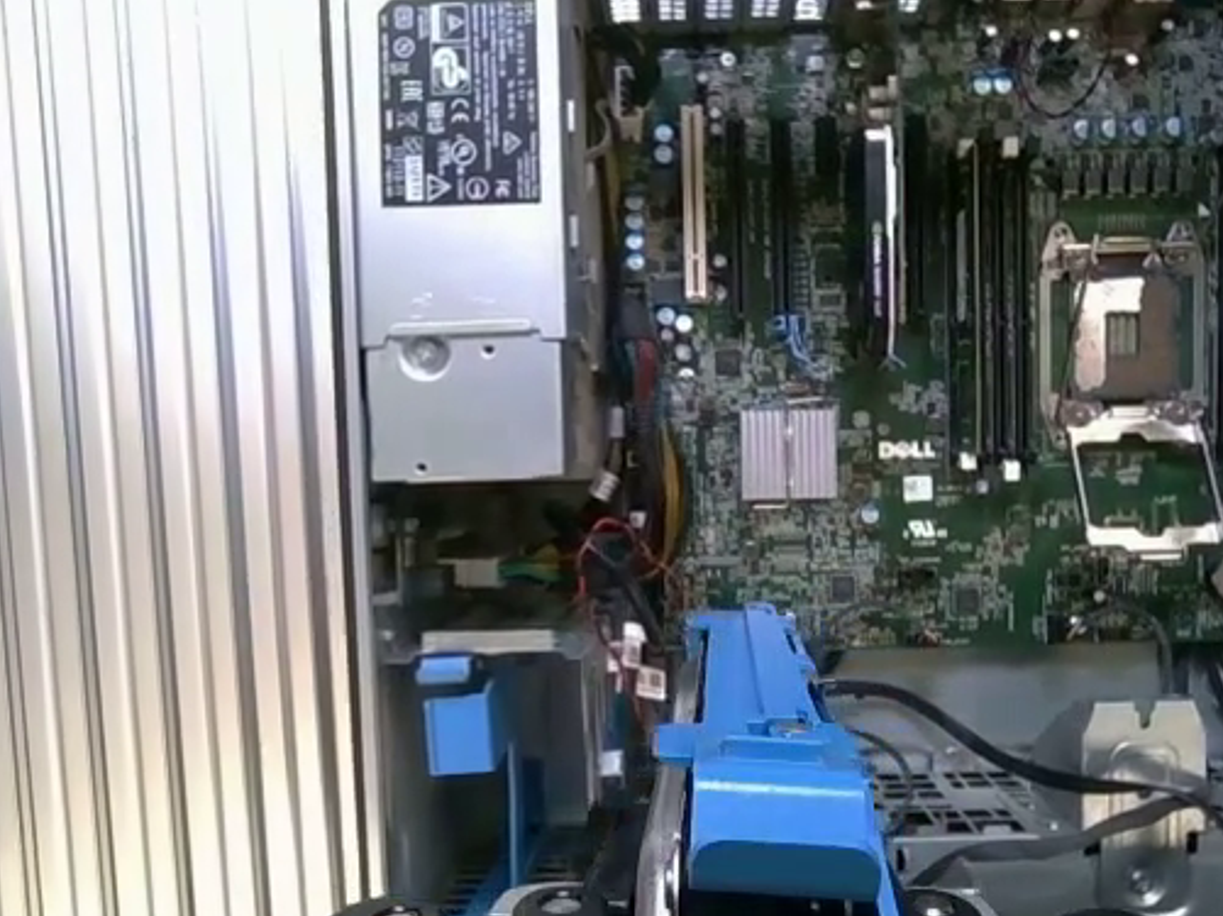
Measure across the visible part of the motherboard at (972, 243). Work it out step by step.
Real span ≈ 29.3 cm
Endpoints: (965, 5), (985, 640)
Span in the image = √((985 - 965)² + (640 - 5)²) = 635 px
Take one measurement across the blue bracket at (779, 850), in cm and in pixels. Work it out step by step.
Real span ≈ 2.0 cm
Endpoints: (687, 857), (882, 843)
Span in the image = √((882 - 687)² + (857 - 843)²) = 196 px
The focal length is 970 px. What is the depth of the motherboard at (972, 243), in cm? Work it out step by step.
Distance = focal length · real span / span in the image = 970 · 29.3 / 635 = 44.8 cm
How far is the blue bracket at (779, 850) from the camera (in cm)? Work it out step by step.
Distance = focal length · real span / span in the image = 970 · 2.0 / 196 = 9.9 cm
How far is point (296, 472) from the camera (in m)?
0.484
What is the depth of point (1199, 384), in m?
0.447
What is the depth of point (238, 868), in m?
0.493
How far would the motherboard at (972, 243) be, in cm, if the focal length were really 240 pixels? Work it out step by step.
Distance = focal length · real span / span in the image = 240 · 29.3 / 635 = 11.1 cm
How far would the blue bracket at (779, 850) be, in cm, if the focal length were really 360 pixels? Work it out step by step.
Distance = focal length · real span / span in the image = 360 · 2.0 / 196 = 3.7 cm
